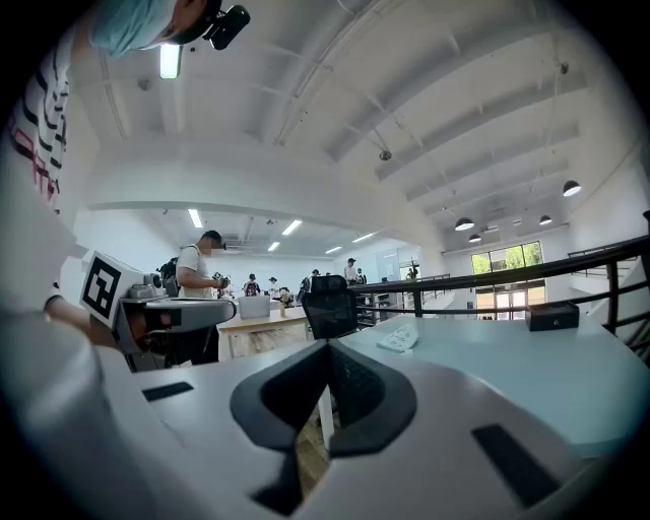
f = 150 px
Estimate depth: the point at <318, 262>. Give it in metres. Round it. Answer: ~6.07 metres.
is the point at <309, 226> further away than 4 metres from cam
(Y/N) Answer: Y.
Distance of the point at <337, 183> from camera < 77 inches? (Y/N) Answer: N.
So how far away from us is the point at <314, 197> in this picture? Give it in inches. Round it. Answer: ~101 inches.
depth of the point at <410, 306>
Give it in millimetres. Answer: ~4279 millimetres.
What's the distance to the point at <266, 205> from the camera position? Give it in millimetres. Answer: ~2067 millimetres.
